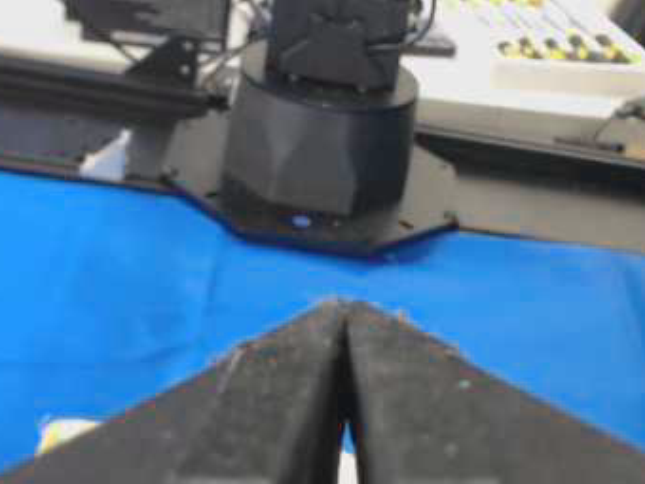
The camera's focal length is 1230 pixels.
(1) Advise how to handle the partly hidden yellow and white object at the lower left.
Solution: Move the gripper back to see the whole object before trying to grasp it gently.
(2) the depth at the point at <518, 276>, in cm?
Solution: I'd estimate 76.2 cm.
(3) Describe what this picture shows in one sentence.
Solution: A dark gripper reaches over a bright blue surface toward a black cylindrical base fixed to a dark plate, with white surfaces and cables in the background.
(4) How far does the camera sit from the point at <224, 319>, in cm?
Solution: 66.1 cm.
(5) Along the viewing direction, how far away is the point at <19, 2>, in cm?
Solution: Its depth is about 111.0 cm.
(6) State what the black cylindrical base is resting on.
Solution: It is on a flat, dark plate with angled corners.
